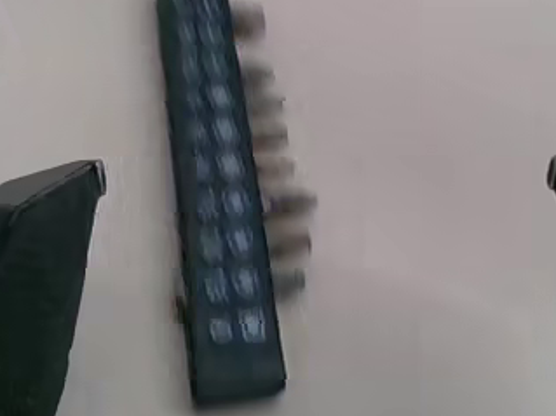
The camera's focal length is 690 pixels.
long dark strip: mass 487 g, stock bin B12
So how far is the spot seen at column 216, row 185 from pixel column 297, row 390?
Answer: 0.040 m
Pixel column 2, row 208 and pixel column 220, row 401: distance?
Answer: 0.059 m
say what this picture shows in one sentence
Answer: A blurry wrist-camera view of a long dark strip with rows of pale marks, lying on a light surface with small stubs sticking out along its right side.
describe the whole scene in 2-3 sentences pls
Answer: A long dark bar with two columns of pale marks runs down from the top of the frame over a plain light surface, with a row of blurry stubs poking out on its right. A dark gripper finger fills the lower left, and a small dark bit shows at the right edge. The image is blurry and the right side is mostly empty.
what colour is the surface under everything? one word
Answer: White
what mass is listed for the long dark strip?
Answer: 487 g
Taking pixel column 2, row 336 as the closer one, how much farther is pixel column 276, row 413?
Answer: 0.051 m
